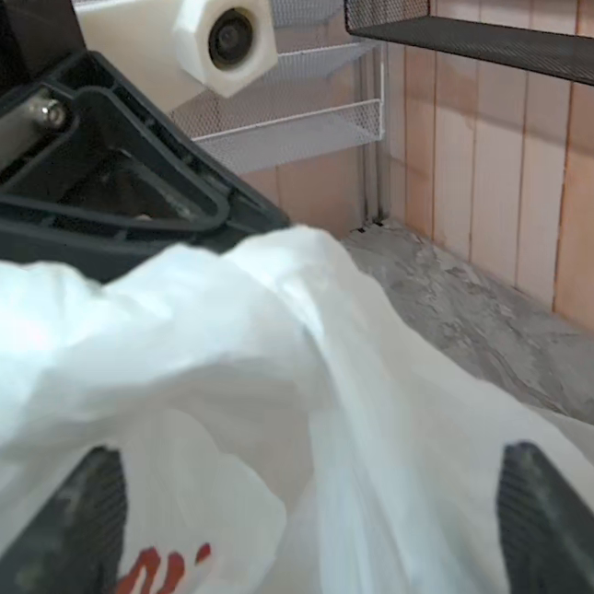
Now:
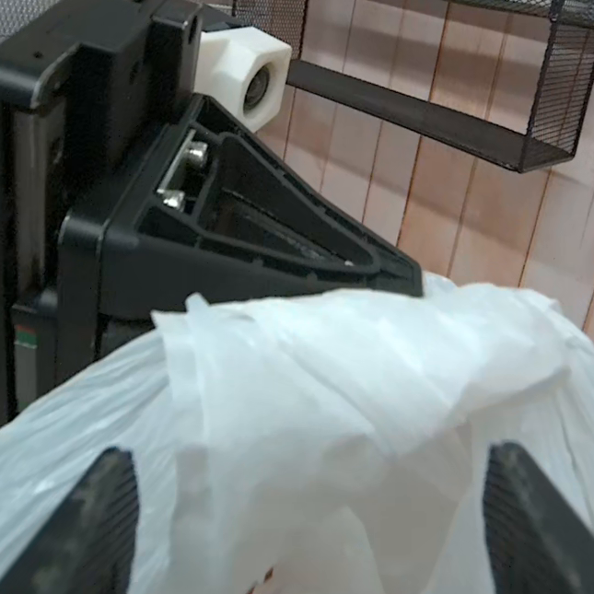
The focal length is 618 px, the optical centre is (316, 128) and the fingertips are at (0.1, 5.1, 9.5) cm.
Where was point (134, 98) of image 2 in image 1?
out of view
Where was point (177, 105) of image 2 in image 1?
[35, 65]
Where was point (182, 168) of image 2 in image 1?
[25, 128]
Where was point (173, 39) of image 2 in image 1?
out of view
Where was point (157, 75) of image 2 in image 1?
[0, 37]
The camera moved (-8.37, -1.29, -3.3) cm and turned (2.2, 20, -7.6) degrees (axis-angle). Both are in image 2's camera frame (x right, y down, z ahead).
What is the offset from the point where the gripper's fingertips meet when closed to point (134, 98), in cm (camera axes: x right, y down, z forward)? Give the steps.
Same point in image 1: out of view, so can't triangulate
Estimated depth ~ 15.7 cm
Right of the camera = (x - centre x) * depth / focal length = (134 - 316) * 15.7 / 618 = -4.6 cm
Down from the camera = (y - centre y) * depth / focal length = (98 - 128) * 15.7 / 618 = -0.8 cm
From the fingertips = (right, down, depth) - fingertips = (-4.6, -0.8, 15.7) - (0.1, 5.1, 9.5) = (-4.7, -5.9, 6.2) cm
Is that point where the fingertips would close? no
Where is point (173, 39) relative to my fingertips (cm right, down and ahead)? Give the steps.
Same point in image 1: out of view, so can't triangulate
Estimated depth ~ 16.3 cm
Right of the camera ~ -3.8 cm
Down from the camera ~ -2.2 cm
From the fingertips = (right, down, depth) - fingertips = (-3.8, -2.2, 16.3) - (0.1, 5.1, 9.5) = (-3.9, -7.3, 6.8) cm
Is that point where the fingertips would close? no
